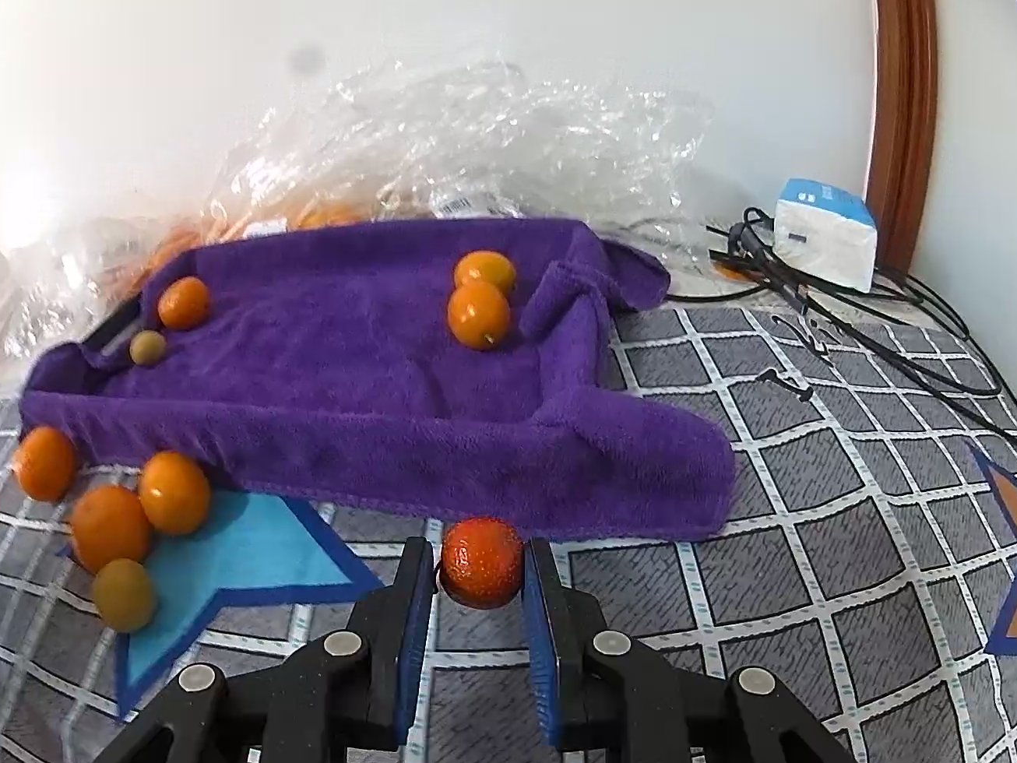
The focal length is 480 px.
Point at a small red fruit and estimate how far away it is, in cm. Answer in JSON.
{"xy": [482, 552], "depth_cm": 10.9}
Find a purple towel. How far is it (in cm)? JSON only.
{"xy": [326, 380], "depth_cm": 22.8}
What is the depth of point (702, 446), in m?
0.144
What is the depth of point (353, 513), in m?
0.172
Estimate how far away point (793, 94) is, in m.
0.316
